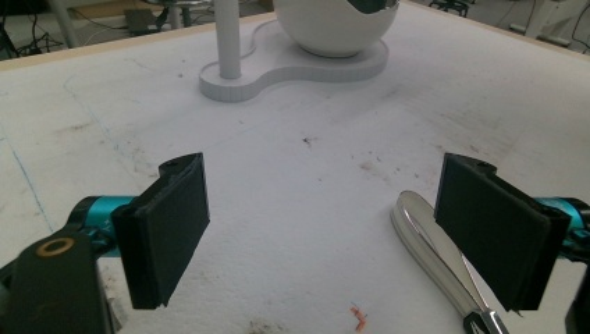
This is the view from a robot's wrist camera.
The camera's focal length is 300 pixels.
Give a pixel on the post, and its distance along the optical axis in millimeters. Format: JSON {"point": [227, 35], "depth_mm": 260}
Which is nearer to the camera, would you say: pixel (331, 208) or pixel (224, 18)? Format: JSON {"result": "pixel (331, 208)"}
